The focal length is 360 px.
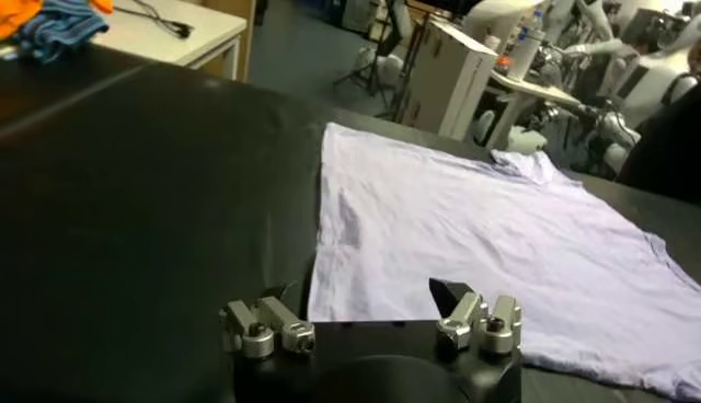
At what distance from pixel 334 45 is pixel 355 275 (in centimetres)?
491.8

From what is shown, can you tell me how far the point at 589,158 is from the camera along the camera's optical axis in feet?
6.957

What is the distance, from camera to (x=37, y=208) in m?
0.308

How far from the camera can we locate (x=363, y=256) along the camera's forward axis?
36.3cm

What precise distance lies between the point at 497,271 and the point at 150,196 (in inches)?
14.88

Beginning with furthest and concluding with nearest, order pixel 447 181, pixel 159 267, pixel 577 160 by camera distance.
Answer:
pixel 577 160
pixel 447 181
pixel 159 267

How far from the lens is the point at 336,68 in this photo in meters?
3.907

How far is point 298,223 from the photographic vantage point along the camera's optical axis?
0.385m

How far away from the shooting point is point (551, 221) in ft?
1.769

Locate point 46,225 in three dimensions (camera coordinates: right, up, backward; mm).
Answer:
(-254, -18, -296)

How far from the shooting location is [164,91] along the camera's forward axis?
56.0 cm

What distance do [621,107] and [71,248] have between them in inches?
88.86

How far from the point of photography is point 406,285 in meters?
0.346

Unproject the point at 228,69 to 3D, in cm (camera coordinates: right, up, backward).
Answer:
(-39.9, 43.3, -116.4)

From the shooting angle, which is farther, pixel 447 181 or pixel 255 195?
pixel 447 181

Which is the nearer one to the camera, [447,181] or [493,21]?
[447,181]

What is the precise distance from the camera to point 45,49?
1.756 ft

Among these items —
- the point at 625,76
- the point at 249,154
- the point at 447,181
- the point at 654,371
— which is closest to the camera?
the point at 654,371

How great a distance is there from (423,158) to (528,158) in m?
0.270

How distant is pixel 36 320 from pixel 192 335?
97mm

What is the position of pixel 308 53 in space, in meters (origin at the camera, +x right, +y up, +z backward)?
(-0.492, 1.721, -4.129)

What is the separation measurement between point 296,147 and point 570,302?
0.394 m

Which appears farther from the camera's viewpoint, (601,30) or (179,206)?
(601,30)
